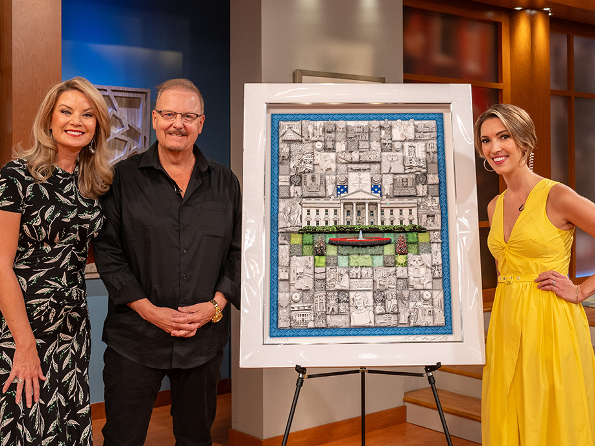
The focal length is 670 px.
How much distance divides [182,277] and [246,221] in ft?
0.99

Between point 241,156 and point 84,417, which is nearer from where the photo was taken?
point 84,417

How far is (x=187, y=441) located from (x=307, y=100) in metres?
1.25

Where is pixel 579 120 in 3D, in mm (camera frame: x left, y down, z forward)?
(-2404, -876, 5632)

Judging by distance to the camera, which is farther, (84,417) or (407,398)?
(407,398)

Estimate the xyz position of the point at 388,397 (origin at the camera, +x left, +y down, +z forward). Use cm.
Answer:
(-55, 106, 405)

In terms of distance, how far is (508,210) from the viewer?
7.69ft

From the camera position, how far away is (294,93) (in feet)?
7.32

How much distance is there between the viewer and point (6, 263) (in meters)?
2.02

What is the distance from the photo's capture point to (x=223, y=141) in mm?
4727

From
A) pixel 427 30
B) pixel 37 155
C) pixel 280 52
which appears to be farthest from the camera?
pixel 427 30

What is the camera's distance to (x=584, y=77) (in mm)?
5687

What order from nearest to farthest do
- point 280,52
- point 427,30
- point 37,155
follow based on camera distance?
1. point 37,155
2. point 280,52
3. point 427,30

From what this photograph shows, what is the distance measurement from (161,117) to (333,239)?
2.29 ft

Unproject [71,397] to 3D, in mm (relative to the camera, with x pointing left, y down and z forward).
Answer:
(724, 561, 2162)

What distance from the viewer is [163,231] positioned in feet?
7.35

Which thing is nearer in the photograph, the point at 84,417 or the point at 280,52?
the point at 84,417

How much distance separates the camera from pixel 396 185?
2206 mm

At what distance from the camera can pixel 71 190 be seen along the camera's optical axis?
7.03 feet

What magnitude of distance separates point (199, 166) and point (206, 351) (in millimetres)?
638

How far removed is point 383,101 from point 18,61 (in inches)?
64.0

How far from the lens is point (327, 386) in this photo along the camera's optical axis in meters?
3.77

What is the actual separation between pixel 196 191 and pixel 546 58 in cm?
371
